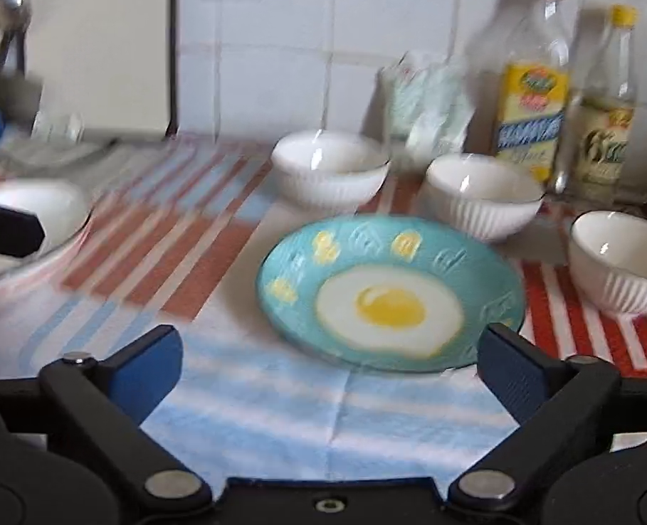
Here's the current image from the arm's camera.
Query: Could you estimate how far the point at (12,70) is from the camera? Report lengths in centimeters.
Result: 69.5 centimeters
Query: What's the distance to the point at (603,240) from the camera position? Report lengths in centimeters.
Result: 44.5 centimeters
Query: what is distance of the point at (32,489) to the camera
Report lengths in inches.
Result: 2.1 inches
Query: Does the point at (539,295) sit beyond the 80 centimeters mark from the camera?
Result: no
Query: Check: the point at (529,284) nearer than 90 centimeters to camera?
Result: yes
